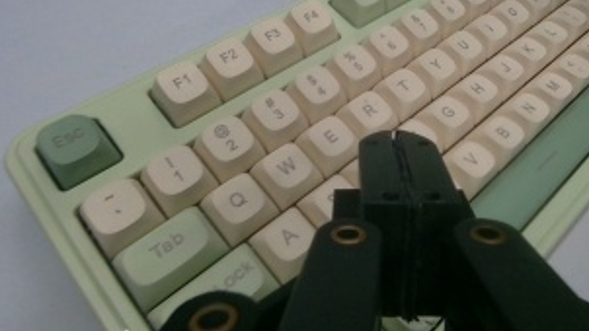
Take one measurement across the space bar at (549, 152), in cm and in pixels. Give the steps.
Real size ≈ 1.8 cm
Edge pixels: (535, 138), (571, 174)
Apparent size = √((571 − 535)² + (174 − 138)²) = 51 px
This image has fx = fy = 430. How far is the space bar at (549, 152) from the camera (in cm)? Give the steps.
Depth = focal length × real size ÷ apparent size = 430 × 1.8 ÷ 51 = 15.2 cm
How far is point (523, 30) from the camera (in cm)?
19.8
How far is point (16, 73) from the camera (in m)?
0.185
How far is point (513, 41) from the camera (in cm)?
19.5
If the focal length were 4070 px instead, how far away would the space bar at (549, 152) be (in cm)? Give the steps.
Depth = focal length × real size ÷ apparent size = 4070 × 1.8 ÷ 51 = 143.6 cm
